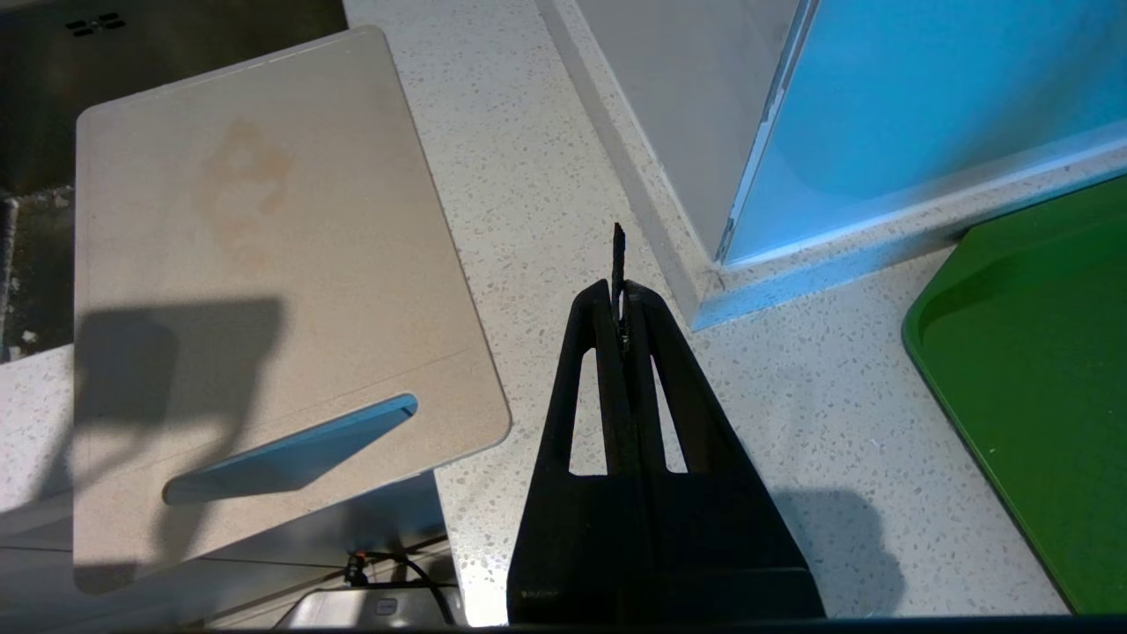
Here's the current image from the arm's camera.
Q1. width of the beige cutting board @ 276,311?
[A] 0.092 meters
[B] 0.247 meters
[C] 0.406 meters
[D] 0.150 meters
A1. [B] 0.247 meters

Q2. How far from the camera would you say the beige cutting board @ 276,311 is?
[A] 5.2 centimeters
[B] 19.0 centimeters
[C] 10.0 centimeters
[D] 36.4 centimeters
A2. [D] 36.4 centimeters

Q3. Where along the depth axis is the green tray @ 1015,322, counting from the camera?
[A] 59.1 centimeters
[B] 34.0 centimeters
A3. [B] 34.0 centimeters

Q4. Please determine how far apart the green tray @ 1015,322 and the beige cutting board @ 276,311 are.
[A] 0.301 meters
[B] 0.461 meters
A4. [B] 0.461 meters

